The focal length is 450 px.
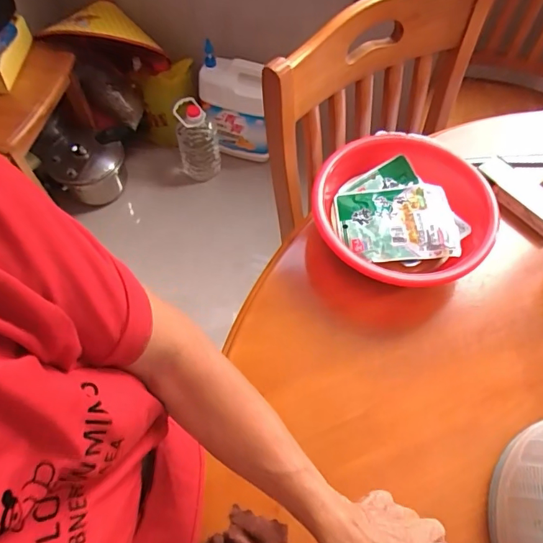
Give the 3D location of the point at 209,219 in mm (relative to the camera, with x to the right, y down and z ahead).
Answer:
(-215, -181, 1555)

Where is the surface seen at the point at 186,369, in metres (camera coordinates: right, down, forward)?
(-0.062, 0.071, 0.327)

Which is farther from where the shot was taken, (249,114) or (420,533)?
(249,114)

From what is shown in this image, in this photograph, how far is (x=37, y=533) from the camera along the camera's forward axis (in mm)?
252

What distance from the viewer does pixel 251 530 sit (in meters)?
0.46

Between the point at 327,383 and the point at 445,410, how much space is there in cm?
13.7

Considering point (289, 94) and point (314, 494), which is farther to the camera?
point (289, 94)

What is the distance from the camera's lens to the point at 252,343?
0.56 metres

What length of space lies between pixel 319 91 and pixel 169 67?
988mm

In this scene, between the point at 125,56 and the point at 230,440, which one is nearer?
the point at 230,440

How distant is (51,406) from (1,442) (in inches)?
1.04

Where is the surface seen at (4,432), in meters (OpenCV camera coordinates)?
(-0.132, 0.080, 0.223)

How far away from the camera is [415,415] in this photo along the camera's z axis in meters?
0.52

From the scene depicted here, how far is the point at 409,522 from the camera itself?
373 millimetres

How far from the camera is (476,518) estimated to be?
0.47 meters

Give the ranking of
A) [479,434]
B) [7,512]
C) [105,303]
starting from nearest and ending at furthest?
[7,512] → [105,303] → [479,434]

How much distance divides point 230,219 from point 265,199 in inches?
5.47

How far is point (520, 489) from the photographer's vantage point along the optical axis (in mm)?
435

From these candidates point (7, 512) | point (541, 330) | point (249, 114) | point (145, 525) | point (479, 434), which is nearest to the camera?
point (7, 512)

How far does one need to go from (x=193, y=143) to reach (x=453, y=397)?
4.030 ft

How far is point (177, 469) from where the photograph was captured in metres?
0.41

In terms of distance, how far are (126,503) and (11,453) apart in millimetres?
120

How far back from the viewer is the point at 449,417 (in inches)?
20.29
